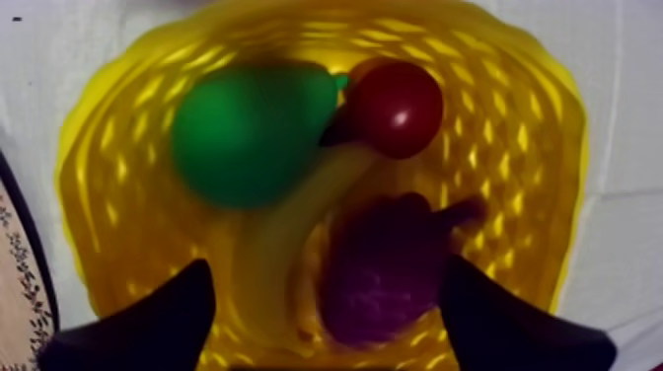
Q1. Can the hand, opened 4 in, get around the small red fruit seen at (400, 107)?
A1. yes

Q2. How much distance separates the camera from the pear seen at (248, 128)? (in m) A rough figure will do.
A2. Approximately 0.14 m.

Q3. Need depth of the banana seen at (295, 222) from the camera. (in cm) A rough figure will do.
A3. I'd say 19 cm.

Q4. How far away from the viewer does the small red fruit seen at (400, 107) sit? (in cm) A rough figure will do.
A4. 17 cm.

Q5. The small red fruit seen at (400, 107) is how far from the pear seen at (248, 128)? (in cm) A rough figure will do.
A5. Close to 7 cm.

